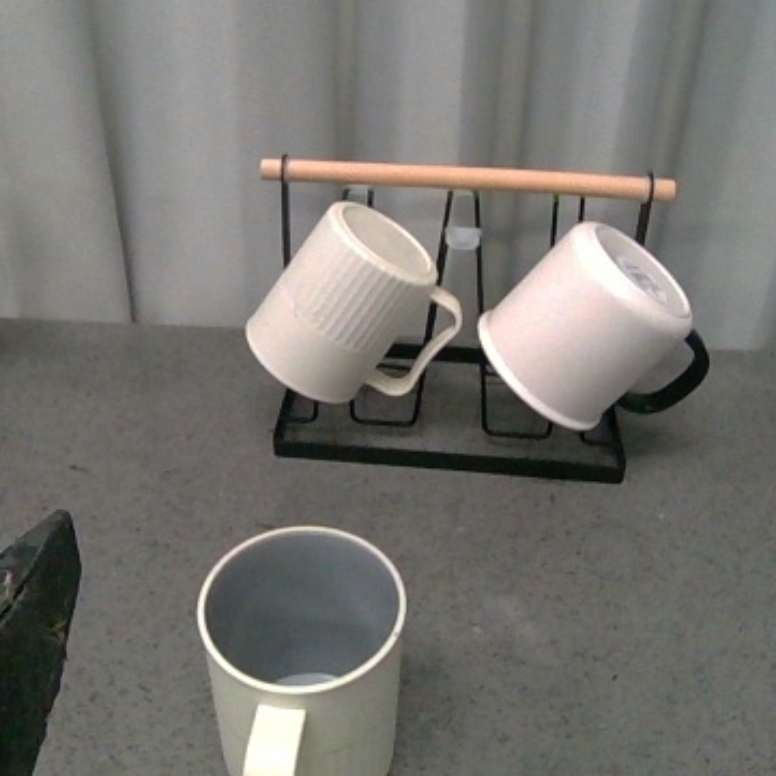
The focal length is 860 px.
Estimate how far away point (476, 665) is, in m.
0.422
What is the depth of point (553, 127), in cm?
64.1
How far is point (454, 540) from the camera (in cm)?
49.5
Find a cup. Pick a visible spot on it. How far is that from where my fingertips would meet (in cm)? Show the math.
Where the fingertips would meet: at (410, 533), depth ≈ 10.0 cm
Cup: at (304, 669), depth ≈ 41.5 cm
Ahead = object depth − fingertip depth = 41.5 − 10.0 = 31.5 cm
Right of the fingertips ≈ -2.7 cm
Down from the fingertips ≈ 13.7 cm
Distance = √(ahead² + right² + down²) = √(31.5² + (-2.7)² + 13.7²) = 34.5 cm
